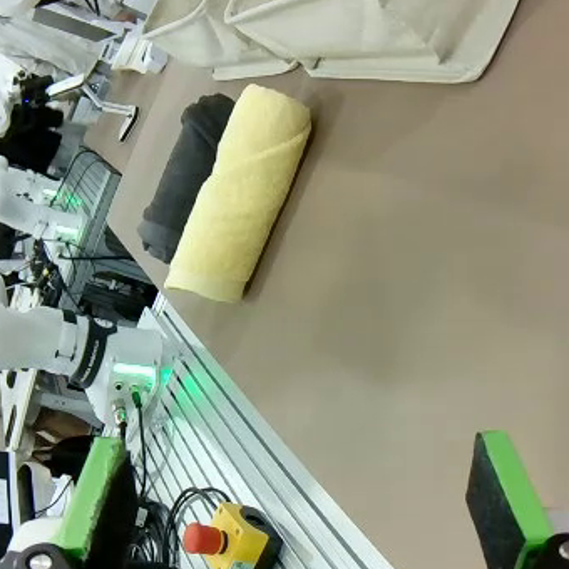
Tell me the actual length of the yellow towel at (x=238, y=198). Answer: around 21.0 cm
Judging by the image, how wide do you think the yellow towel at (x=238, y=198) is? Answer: around 8.0 cm
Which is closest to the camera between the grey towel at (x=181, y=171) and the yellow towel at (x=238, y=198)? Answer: the yellow towel
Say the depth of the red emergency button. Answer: around 66.1 cm
